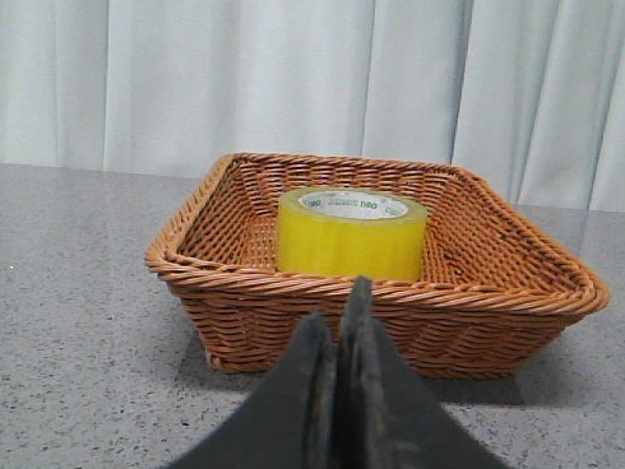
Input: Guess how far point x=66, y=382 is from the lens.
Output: About 0.329m.
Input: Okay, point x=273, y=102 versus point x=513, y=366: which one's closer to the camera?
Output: Point x=513, y=366.
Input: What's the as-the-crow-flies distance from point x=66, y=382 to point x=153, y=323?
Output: About 0.079m.
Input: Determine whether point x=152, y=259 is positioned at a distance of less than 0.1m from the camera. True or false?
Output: False.
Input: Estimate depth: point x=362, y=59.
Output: About 0.745m.
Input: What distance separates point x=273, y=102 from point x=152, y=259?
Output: About 0.489m.
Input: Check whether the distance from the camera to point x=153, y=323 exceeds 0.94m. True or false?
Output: False.
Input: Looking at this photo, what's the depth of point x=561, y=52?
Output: About 0.740m.
